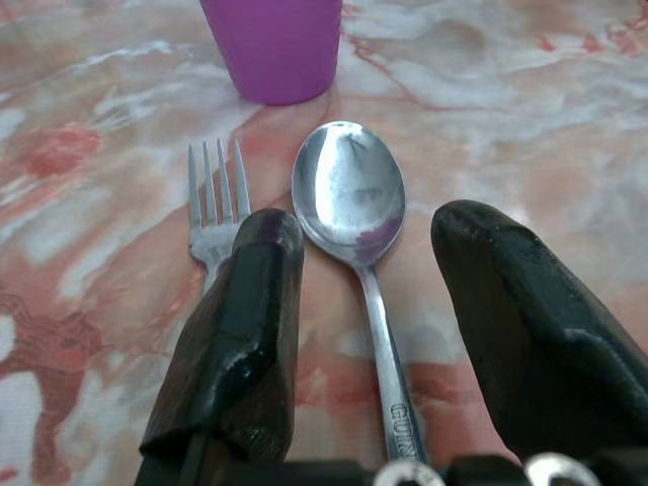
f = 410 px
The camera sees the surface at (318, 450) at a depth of 100 millimetres.
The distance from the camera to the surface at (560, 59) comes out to 217 millimetres.
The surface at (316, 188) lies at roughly 138 millimetres from the camera.
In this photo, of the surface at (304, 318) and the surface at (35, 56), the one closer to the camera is the surface at (304, 318).
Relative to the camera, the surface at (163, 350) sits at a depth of 122 millimetres.
